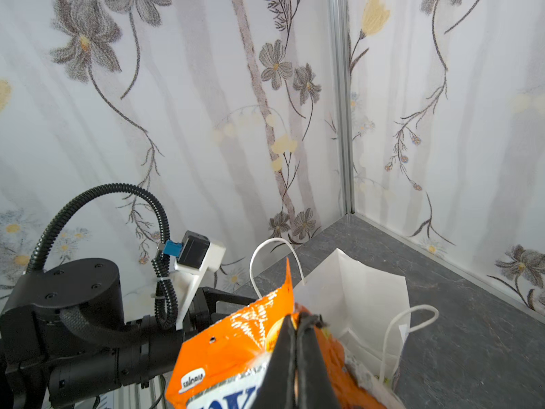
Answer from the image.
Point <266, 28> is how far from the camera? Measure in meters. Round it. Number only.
0.53

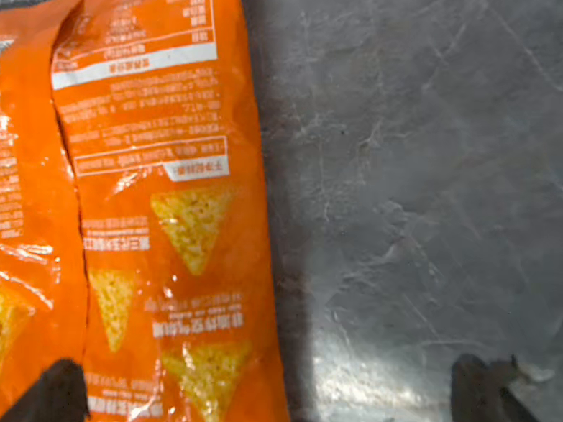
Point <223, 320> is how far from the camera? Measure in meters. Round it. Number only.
0.12

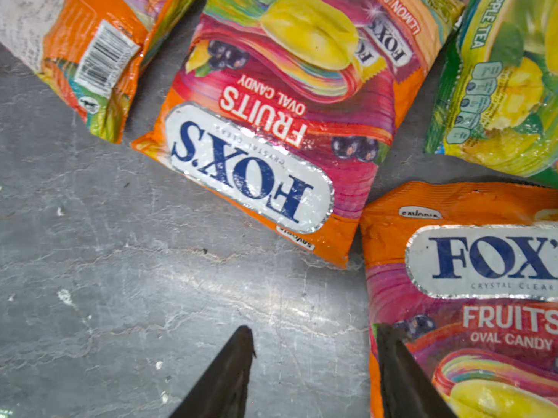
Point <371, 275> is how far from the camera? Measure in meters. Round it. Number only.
0.14

